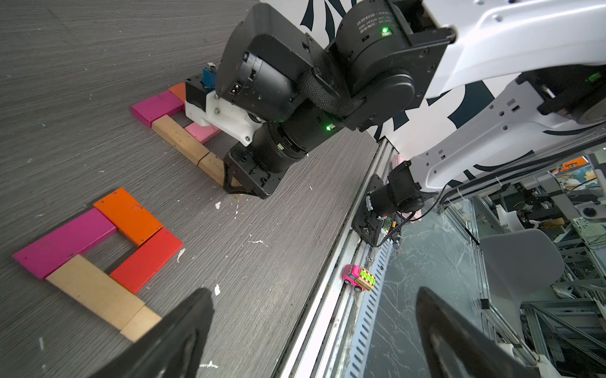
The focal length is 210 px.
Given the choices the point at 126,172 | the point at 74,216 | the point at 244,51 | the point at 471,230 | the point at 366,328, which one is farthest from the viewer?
the point at 471,230

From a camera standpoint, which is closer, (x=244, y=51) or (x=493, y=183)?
(x=244, y=51)

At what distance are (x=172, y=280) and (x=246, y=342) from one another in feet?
0.375

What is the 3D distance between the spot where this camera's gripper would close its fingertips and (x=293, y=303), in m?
0.251

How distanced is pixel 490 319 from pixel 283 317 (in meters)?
0.679

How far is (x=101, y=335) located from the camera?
195 millimetres

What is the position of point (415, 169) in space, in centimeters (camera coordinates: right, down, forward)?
(21.1, -2.2, 41.9)

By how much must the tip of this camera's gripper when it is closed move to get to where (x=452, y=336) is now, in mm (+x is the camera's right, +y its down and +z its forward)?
(48, -1, -24)

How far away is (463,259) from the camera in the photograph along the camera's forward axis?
0.698 metres

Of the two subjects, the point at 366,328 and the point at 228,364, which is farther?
the point at 366,328

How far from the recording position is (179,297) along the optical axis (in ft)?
0.785

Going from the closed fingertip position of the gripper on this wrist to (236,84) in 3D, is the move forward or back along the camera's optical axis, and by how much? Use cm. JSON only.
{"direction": "forward", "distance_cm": 5.5}

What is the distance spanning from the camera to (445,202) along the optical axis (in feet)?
2.487

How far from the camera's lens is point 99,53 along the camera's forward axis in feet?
0.982

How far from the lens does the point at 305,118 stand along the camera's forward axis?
0.196m

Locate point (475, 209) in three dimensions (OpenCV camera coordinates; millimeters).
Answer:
(802, 129, 1021)

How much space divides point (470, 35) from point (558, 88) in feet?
0.635

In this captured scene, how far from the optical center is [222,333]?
0.249 m

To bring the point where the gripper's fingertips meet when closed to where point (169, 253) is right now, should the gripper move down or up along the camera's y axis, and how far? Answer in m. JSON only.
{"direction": "down", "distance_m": 0.026}

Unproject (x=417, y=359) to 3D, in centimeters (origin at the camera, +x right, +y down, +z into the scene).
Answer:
(20.5, 31.9, 40.2)

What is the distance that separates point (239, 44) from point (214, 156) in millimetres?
212

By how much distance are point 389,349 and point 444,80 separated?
16.27 inches

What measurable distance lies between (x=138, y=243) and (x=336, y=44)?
0.893ft

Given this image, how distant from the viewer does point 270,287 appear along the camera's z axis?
304 mm

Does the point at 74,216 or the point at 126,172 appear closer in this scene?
the point at 74,216

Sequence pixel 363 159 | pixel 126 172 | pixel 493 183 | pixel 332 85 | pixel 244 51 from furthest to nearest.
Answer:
1. pixel 493 183
2. pixel 363 159
3. pixel 126 172
4. pixel 332 85
5. pixel 244 51

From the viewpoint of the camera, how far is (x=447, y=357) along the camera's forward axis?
0.079 m
